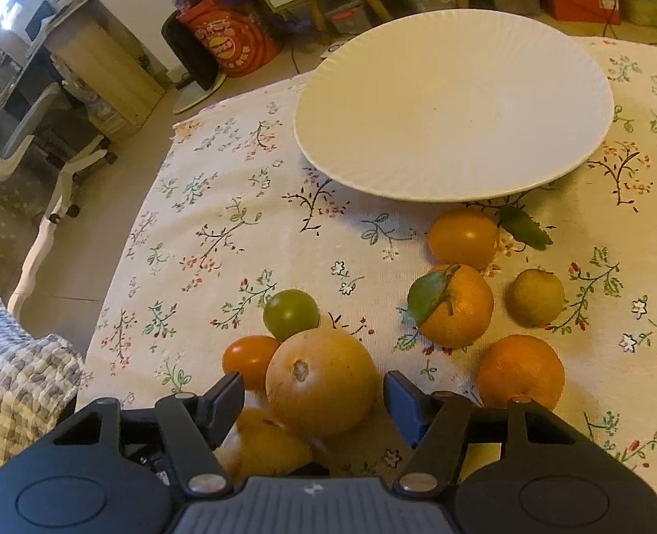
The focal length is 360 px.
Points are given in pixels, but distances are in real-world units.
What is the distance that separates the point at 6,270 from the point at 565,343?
7.176 feet

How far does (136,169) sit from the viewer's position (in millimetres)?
1237

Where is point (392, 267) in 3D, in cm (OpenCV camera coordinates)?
(3.6, 0.0, 19.6)

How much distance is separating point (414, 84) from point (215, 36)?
1.106 m

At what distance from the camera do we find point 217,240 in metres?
0.263

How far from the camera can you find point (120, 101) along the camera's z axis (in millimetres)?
1331

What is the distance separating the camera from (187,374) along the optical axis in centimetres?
21.8

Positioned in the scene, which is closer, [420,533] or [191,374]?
[420,533]

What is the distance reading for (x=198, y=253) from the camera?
26.6 cm

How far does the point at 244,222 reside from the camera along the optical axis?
0.860 ft

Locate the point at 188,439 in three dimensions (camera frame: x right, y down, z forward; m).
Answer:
(-0.031, 0.038, 0.068)

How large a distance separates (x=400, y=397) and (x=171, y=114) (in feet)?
5.144

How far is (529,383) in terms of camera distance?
115 millimetres

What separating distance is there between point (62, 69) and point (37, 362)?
4.799 feet

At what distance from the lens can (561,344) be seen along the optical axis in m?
0.138

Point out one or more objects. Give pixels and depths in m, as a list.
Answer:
- green tomato (291,313): 0.184 m
- chair (27,132): 1.045 m
- bare white plate (455,103): 0.225 m
- round yellow-orange fruit (320,382): 0.141 m
- floral cloth (219,238): 0.263 m
- orange tomato (248,358): 0.177 m

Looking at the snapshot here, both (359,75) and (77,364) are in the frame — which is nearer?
(359,75)

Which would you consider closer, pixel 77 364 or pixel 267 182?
pixel 267 182
